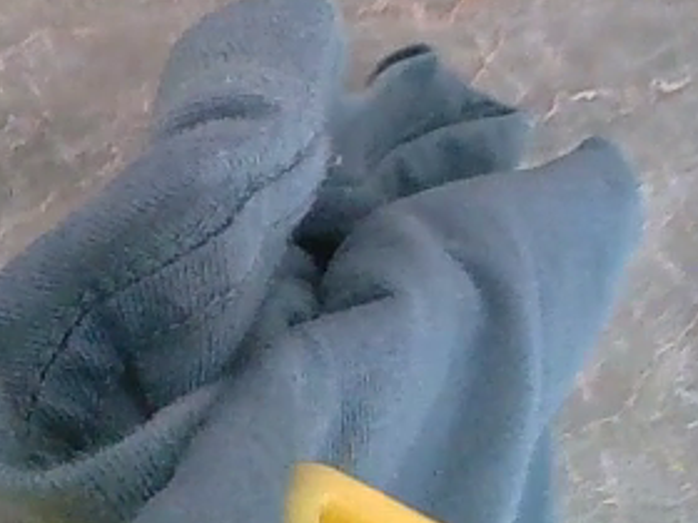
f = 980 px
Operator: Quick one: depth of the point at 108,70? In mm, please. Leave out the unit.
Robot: 288
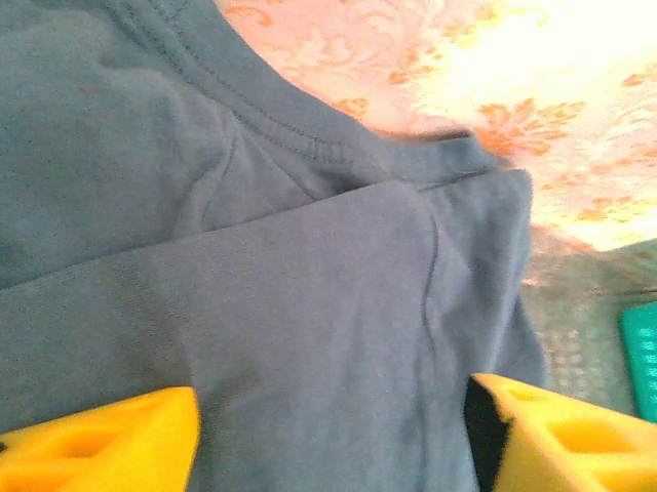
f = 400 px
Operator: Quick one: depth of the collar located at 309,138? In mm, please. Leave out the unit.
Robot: 142
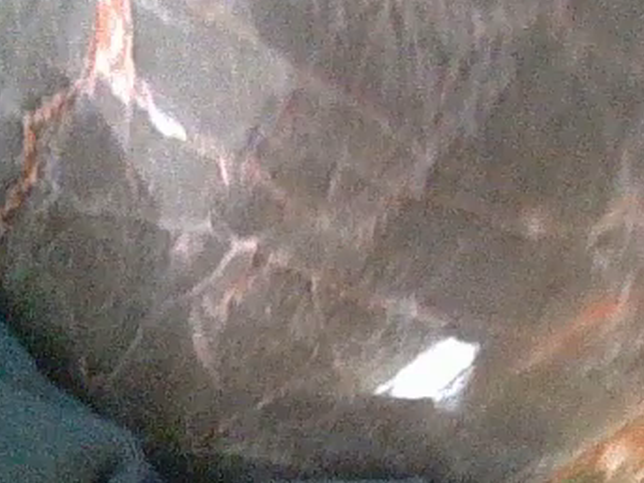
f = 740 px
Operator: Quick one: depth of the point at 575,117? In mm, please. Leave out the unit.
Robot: 62
